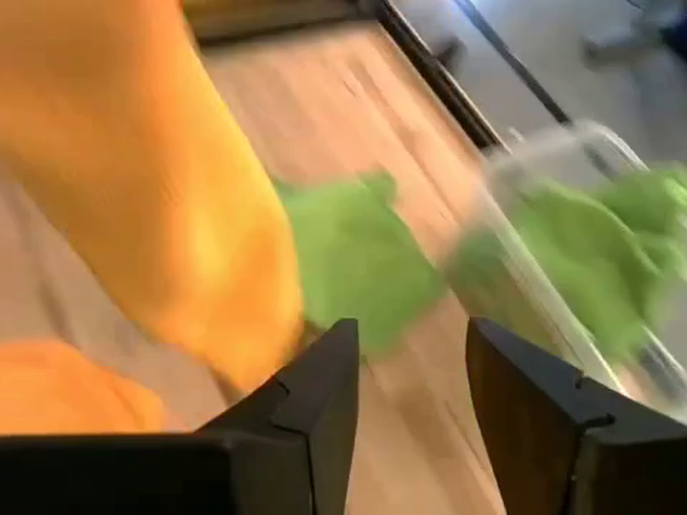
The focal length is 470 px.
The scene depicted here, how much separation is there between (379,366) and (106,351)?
24.2 centimetres

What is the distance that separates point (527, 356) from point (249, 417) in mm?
49

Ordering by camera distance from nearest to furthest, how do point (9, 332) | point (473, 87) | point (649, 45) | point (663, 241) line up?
point (663, 241) → point (9, 332) → point (473, 87) → point (649, 45)

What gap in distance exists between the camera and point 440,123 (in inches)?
23.98

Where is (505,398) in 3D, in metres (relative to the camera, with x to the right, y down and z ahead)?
(0.029, 0.025, 0.080)

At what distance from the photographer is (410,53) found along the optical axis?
2.161 ft

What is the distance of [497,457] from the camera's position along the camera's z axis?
0.09m

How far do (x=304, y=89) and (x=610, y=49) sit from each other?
7.705 feet

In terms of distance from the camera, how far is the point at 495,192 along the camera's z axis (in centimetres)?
40.9

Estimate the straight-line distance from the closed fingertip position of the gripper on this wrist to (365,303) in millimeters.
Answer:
340

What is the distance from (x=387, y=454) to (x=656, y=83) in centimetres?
262.5

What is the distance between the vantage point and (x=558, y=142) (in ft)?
1.37

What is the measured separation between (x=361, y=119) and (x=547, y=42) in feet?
6.94

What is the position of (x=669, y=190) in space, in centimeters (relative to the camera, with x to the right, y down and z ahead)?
(26.7, -5.5, 36.2)

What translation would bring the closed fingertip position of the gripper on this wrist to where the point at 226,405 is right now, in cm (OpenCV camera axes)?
(-11.7, 10.9, 29.8)

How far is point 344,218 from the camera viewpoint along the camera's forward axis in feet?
1.60

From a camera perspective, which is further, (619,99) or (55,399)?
(619,99)

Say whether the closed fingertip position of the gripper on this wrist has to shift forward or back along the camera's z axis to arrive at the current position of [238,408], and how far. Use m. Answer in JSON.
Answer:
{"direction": "back", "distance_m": 0.043}

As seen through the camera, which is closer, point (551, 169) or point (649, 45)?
point (551, 169)

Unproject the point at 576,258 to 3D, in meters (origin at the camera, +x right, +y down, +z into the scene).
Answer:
(0.191, 0.001, 0.370)

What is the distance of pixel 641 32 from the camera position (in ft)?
7.63

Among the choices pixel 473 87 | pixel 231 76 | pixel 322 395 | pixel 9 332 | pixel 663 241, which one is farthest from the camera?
pixel 473 87

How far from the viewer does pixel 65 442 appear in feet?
0.12

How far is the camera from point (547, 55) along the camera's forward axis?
2186 millimetres

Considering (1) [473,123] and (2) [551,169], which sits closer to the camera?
(2) [551,169]

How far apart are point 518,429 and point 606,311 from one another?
1.072 feet

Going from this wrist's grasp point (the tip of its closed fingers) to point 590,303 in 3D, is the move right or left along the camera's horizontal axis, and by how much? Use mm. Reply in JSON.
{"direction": "right", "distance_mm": 177}
